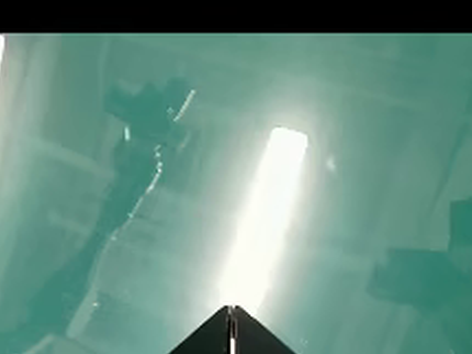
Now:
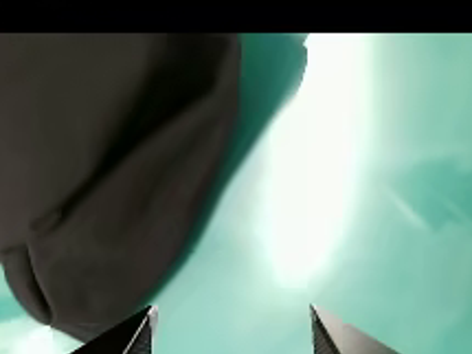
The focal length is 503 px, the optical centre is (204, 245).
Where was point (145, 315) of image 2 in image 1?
on the gripper
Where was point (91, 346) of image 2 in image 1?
on the gripper
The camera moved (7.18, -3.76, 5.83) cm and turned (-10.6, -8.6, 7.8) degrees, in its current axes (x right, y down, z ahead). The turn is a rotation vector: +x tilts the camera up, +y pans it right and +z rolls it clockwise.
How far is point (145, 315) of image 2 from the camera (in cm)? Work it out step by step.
Same point in image 1: it moves with the camera, so can't triangulate
Depth by eye ≈ 15.8 cm
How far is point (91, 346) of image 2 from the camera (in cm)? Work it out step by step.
Same point in image 1: it moves with the camera, so can't triangulate
Depth by eye ≈ 13.4 cm
